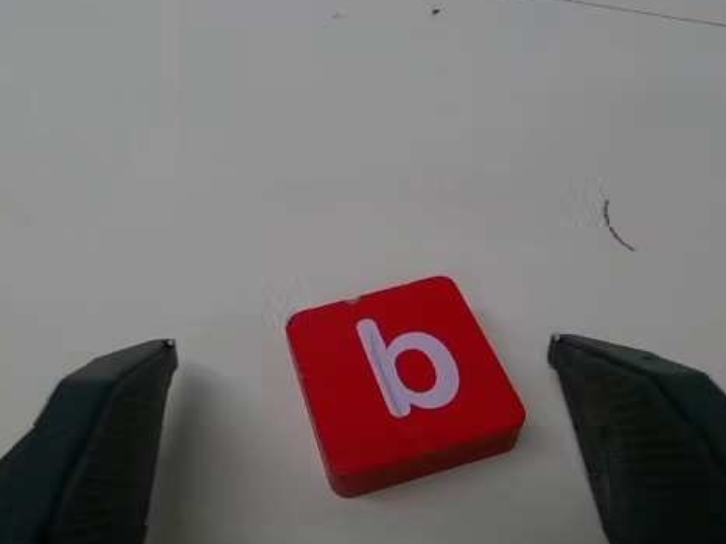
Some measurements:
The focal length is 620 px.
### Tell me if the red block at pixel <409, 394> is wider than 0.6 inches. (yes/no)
Yes.

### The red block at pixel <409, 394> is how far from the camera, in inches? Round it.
4 inches.

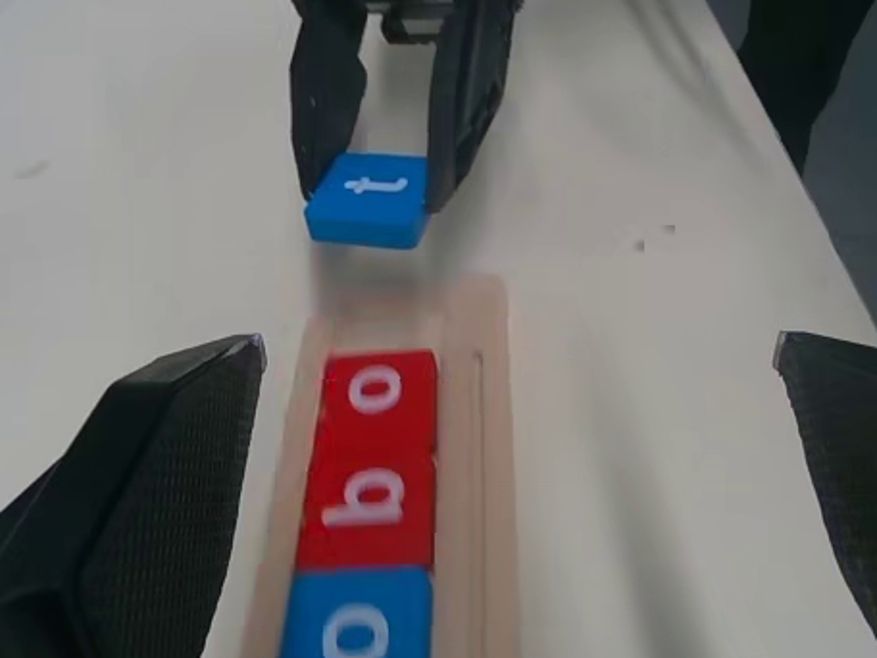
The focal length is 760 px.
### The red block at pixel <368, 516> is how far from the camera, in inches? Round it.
7 inches.

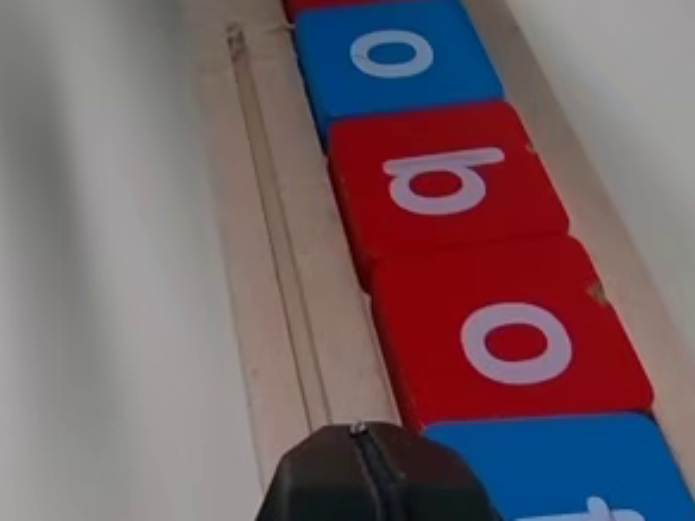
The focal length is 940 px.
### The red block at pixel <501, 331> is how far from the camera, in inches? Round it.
5 inches.

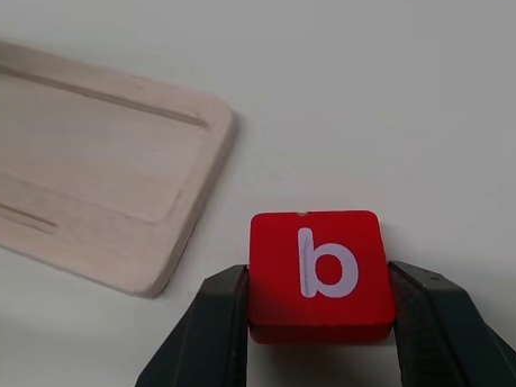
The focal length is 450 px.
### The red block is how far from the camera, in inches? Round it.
4 inches.

